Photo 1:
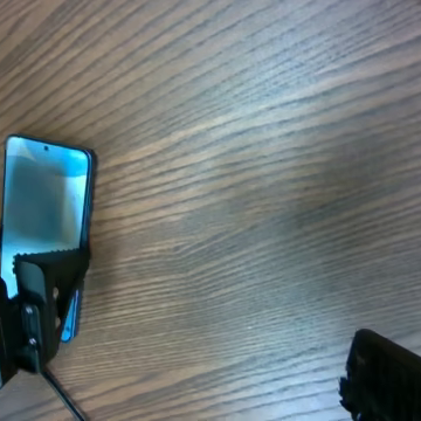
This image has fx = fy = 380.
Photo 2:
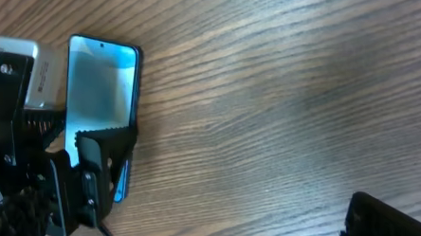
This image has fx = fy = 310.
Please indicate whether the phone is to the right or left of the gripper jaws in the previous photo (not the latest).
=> Left.
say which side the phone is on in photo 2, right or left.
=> Left.
